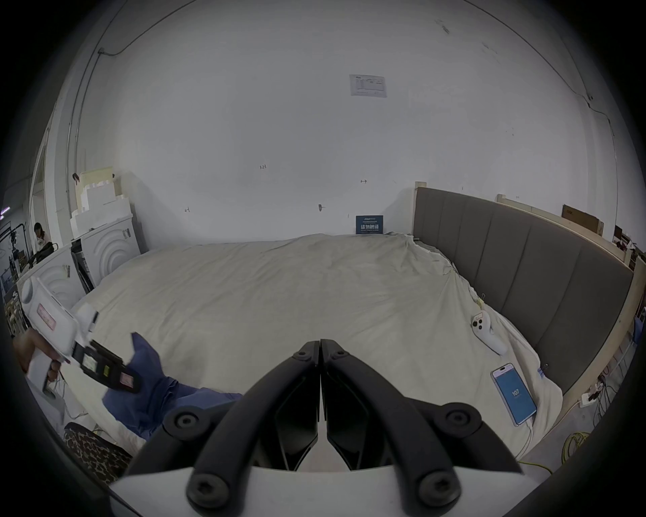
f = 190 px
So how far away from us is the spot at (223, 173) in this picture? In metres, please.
About 1.063 m.
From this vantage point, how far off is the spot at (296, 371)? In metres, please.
About 0.072 m.
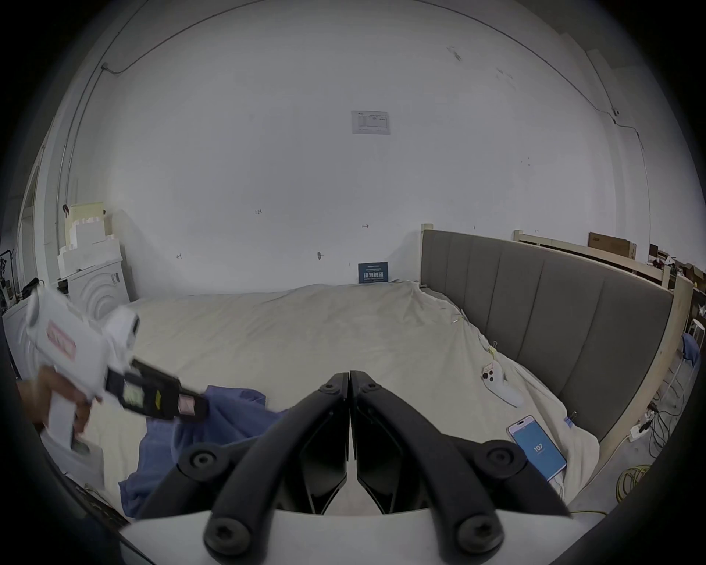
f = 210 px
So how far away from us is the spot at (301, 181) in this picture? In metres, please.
About 1.058 m.
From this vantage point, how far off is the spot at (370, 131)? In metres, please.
About 1.002 m.
